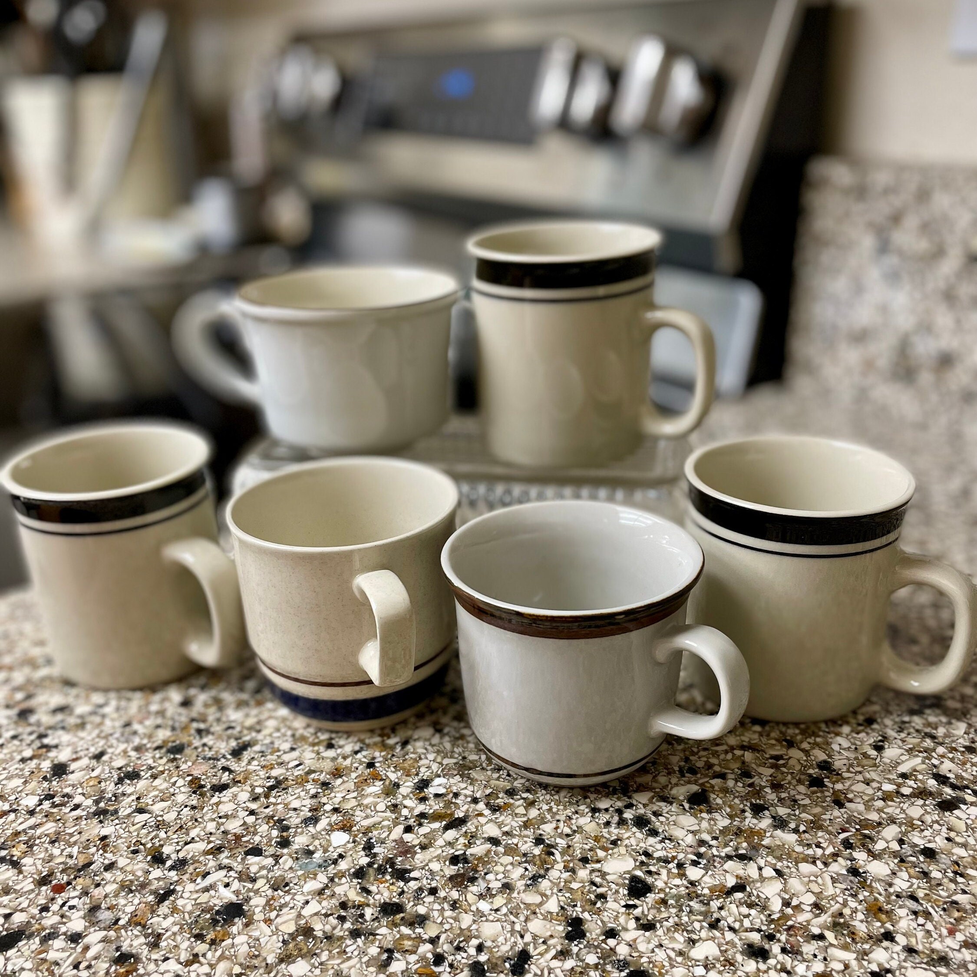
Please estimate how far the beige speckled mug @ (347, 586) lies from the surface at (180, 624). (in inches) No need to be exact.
4

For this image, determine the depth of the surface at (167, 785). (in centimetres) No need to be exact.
50

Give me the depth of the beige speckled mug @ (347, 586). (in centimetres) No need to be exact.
49

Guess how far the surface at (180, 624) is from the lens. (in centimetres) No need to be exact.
56

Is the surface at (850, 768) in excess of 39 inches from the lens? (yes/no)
No.

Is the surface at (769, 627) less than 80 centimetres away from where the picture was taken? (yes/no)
Yes.

